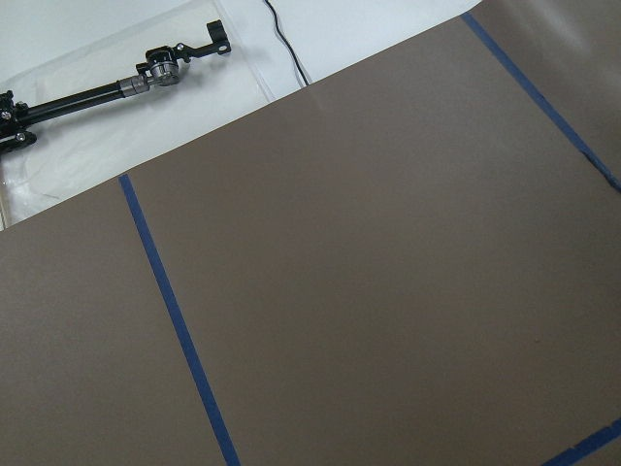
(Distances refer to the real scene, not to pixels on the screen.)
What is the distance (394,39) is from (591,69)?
255 mm

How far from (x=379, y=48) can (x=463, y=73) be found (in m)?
0.18

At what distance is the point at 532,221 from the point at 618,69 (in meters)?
0.20

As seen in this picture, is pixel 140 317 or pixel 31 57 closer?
pixel 140 317

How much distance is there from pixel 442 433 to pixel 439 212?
187 mm

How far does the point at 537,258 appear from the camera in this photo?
39.1 centimetres

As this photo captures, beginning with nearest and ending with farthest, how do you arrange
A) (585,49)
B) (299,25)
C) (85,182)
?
(585,49), (85,182), (299,25)

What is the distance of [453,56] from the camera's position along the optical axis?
472 mm

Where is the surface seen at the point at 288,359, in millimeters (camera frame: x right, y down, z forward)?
(-19, 104, 379)

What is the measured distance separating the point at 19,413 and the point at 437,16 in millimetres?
664

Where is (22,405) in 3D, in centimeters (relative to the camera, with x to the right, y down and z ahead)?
(-24.6, 14.5, 38.4)

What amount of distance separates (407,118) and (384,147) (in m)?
0.04

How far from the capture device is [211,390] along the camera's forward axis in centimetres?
37.5

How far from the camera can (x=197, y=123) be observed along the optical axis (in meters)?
0.59

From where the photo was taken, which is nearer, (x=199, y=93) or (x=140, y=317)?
(x=140, y=317)

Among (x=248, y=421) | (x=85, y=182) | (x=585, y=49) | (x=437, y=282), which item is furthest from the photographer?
(x=85, y=182)

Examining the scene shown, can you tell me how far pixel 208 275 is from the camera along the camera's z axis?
16.19 inches

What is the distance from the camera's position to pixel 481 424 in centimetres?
34.9

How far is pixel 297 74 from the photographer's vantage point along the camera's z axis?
0.61 m

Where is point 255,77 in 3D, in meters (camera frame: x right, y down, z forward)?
(-0.075, -0.215, 0.611)

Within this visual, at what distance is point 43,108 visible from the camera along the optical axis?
0.58 m

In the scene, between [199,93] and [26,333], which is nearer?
[26,333]

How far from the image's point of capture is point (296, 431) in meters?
0.36
